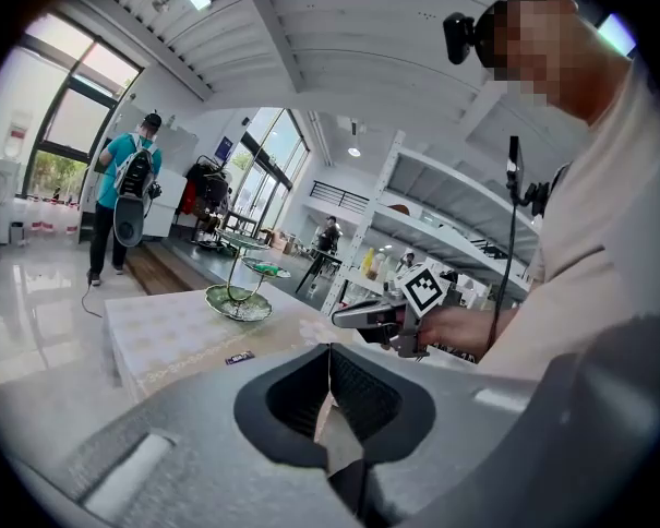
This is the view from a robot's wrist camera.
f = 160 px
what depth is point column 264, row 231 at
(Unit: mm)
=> 5714 mm
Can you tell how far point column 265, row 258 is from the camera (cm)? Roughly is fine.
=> 410 cm
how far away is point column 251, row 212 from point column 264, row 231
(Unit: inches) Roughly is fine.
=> 39 in
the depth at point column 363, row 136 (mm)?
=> 4885 mm
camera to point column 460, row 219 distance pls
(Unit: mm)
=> 1308 mm
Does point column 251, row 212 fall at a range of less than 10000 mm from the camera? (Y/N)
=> Y
